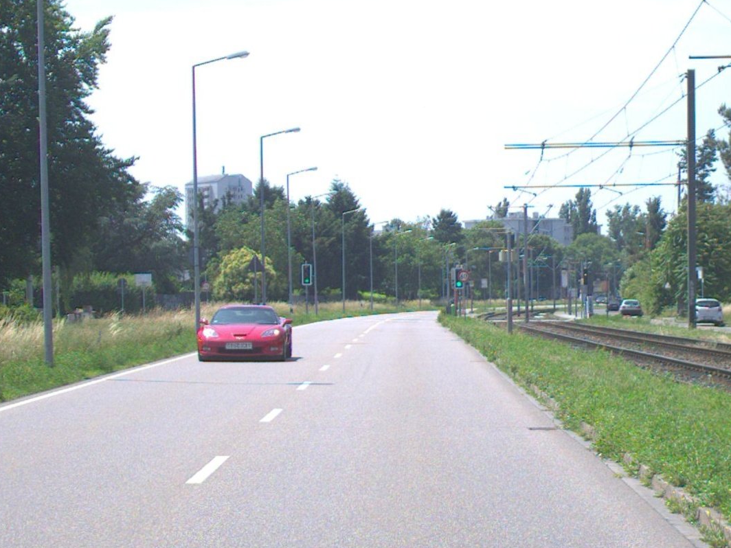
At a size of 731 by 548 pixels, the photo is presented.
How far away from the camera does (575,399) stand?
3018 cm

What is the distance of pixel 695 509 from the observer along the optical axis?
16.0 meters

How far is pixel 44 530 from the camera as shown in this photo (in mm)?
15169

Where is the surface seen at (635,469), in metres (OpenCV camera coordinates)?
(2.32, 1.67, 20.16)

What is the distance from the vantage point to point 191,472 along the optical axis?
65.0 ft

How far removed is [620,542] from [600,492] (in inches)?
142

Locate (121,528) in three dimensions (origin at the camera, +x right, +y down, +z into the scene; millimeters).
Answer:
(-1574, 1629, 15174)

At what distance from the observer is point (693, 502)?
16392mm

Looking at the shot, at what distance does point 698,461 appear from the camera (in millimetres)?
18080

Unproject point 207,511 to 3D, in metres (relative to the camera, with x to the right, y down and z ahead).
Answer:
(-1.10, 1.65, 16.37)

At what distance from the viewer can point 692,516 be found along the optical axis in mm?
15921

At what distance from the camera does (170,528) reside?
15194 mm

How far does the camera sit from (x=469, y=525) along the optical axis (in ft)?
50.7
